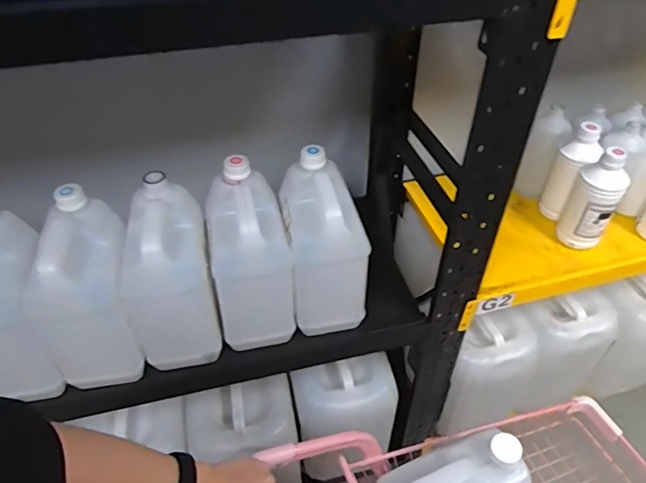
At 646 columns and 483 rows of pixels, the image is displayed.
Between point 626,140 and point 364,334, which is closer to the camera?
point 364,334

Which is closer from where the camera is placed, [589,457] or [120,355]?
[120,355]

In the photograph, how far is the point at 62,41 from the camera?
0.455 metres

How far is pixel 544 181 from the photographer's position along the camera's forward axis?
111.7 centimetres

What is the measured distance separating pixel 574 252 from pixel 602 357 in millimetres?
424

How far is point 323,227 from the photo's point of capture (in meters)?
0.728

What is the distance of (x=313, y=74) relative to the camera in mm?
982

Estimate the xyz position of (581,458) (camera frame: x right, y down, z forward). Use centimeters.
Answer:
(46.9, 39.5, 89.9)

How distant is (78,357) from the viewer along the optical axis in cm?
76.8

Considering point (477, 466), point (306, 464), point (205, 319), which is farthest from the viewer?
point (306, 464)

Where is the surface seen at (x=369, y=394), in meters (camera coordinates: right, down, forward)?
(0.099, 0.328, 1.059)

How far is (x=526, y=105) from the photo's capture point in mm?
689

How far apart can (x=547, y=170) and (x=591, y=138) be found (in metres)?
0.124

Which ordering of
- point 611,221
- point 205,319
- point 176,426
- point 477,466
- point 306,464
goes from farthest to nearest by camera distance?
point 306,464 → point 611,221 → point 176,426 → point 205,319 → point 477,466

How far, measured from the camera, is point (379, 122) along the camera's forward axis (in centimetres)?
107.0

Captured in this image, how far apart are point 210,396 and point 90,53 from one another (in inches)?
30.47

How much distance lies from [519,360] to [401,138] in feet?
1.872

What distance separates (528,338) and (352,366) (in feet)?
1.385

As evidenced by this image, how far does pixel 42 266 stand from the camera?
2.134 feet

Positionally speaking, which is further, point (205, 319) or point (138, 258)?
point (205, 319)

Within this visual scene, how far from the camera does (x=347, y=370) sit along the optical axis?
3.490ft

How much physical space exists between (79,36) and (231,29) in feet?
0.456

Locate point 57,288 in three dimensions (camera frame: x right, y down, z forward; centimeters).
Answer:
(-35.8, 6.3, 66.7)
